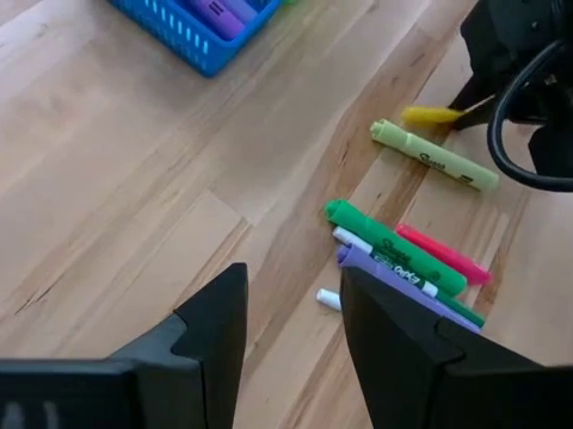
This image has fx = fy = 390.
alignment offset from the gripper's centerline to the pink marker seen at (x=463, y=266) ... Right 146 millimeters, down 85 millimeters.
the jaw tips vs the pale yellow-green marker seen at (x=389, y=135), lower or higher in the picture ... Lower.
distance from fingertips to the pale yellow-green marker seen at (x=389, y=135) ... 244 millimeters.
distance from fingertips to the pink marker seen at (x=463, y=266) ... 246 millimeters.
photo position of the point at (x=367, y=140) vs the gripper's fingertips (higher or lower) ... Higher.
